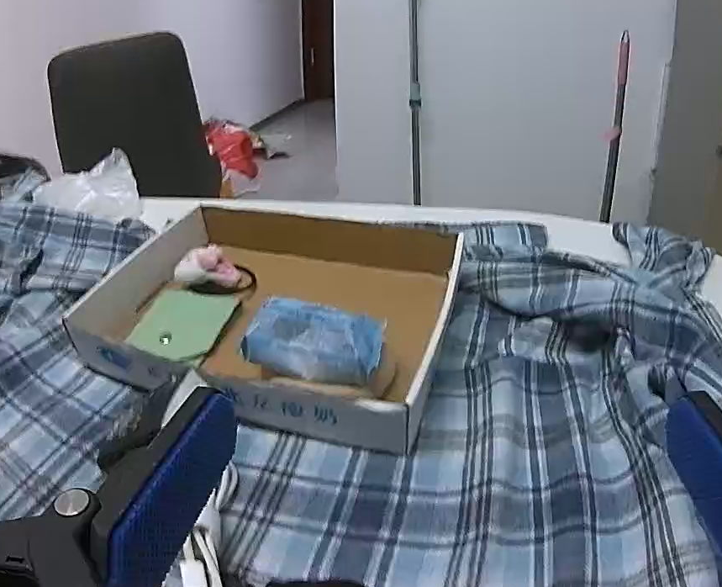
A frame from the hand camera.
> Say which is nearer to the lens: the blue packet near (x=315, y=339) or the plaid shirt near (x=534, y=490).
That would be the plaid shirt.
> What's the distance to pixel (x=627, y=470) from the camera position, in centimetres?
Somewhere near 23.3cm.
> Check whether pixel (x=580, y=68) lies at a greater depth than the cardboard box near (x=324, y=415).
yes
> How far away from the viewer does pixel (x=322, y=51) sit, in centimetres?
Somewhere near 393.2cm.
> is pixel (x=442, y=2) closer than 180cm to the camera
yes
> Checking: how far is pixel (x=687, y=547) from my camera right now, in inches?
Depth: 6.9in.
